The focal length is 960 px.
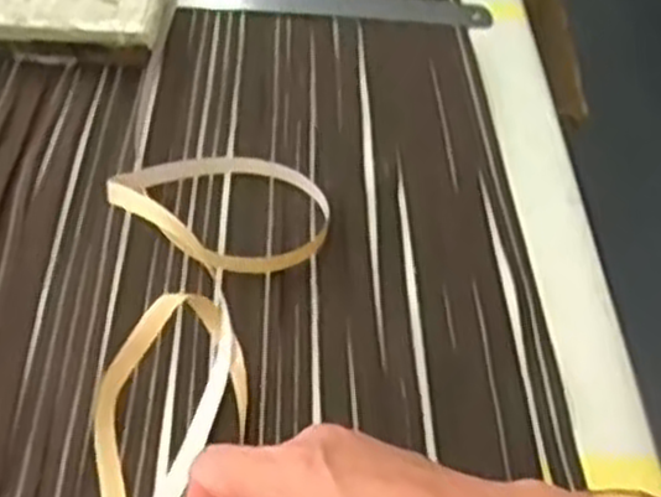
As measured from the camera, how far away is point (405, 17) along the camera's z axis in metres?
0.707

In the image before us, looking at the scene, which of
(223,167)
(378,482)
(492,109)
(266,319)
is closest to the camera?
(378,482)

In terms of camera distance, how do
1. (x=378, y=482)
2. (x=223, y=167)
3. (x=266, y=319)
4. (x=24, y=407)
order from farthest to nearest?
(x=223, y=167), (x=266, y=319), (x=24, y=407), (x=378, y=482)

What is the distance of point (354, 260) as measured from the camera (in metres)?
0.519

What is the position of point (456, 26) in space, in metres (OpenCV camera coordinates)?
(0.091, -0.161, 0.704)

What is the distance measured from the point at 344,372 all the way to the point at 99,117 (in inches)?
9.63

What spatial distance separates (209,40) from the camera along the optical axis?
665 mm

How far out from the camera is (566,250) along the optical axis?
53.0cm

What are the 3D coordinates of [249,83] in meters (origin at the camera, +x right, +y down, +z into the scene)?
(-0.052, -0.106, 0.621)

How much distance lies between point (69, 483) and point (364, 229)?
8.48 inches

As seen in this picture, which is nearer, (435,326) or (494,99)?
(435,326)

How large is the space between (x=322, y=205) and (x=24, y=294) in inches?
6.73

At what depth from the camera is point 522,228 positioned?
21.48 inches

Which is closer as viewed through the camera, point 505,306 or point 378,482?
point 378,482

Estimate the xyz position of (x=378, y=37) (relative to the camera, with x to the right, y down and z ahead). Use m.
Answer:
(0.034, -0.148, 0.683)

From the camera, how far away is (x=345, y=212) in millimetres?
545

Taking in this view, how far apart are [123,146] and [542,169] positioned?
0.826 feet

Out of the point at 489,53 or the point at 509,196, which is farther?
the point at 489,53

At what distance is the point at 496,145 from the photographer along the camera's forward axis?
1.976 ft

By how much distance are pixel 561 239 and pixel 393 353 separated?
13.0cm

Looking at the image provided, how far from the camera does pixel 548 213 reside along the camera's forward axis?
55.4 cm

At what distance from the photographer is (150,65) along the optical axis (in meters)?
0.627

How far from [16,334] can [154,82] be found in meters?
0.217
